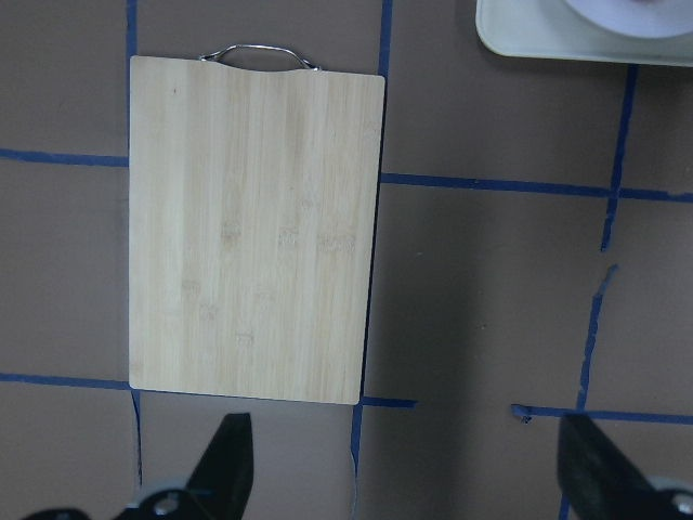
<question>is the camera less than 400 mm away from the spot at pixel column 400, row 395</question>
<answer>No.</answer>
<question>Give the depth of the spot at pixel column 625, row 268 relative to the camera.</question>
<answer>Approximately 51.0 cm.</answer>
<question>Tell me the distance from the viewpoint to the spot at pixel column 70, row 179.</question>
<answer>Approximately 50.4 cm.</answer>
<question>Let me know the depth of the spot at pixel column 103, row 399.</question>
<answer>Approximately 54.5 cm.</answer>
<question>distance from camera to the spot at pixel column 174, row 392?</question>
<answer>Approximately 54.3 cm.</answer>
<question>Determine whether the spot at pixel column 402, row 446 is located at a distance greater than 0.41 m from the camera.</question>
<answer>Yes.</answer>
